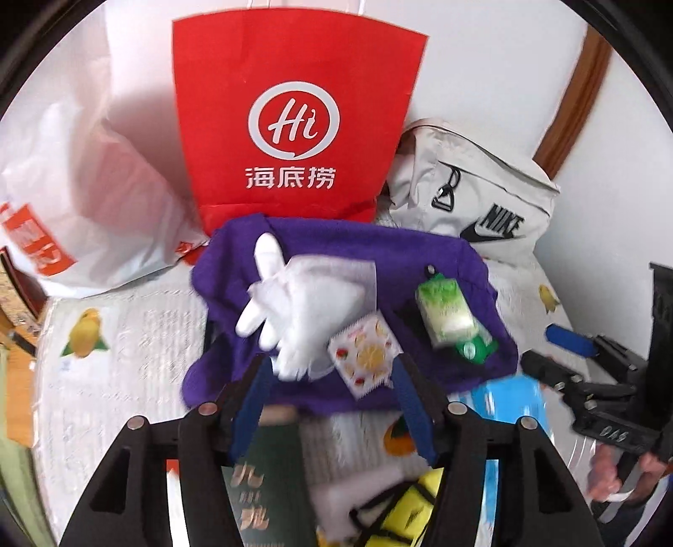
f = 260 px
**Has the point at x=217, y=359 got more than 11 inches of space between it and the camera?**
No

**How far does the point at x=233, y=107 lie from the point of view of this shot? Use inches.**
6.9 inches

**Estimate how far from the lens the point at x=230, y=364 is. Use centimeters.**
21.7 centimeters

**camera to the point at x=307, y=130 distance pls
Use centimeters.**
21.1 centimeters

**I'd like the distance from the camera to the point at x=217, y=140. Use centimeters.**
20.1 centimeters

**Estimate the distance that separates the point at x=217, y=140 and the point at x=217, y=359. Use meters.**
0.207 meters

